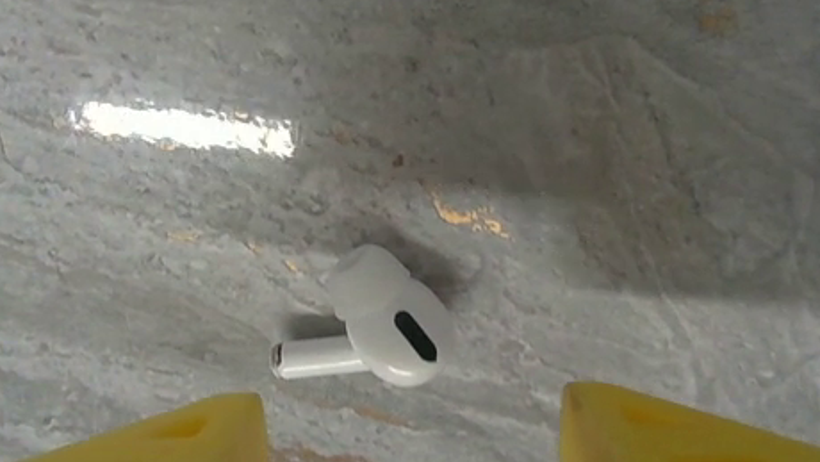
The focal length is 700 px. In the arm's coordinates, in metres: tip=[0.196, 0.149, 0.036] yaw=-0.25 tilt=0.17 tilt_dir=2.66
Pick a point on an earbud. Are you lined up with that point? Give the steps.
Earbud: at (400, 329)
Going straight down, the gripper lands at: (427, 355)
Error right in the picture: about -0.004 m
Error up in the picture: about 0.004 m
Picture right, in the arm's axes = (cos(yaw), sin(yaw)) = (cos(-0.25), sin(-0.25)) = (0.969, -0.247)
Picture up, in the arm's axes = (-sin(yaw), cos(yaw)) = (0.247, 0.969)
Move = error right * picture right + error up * picture up = -0.004 * (0.969, -0.247) + 0.004 * (0.247, 0.969) = (-0.003, 0.005) m
Target = tip + move = (0.196, 0.149) + (-0.003, 0.005) = (0.193, 0.154) m
Distance to move = sqrt((-0.003)^2 + 0.005^2) = 0.006 m
Lined up (within 0.02 m)? 0.006 < 0.02, so yes
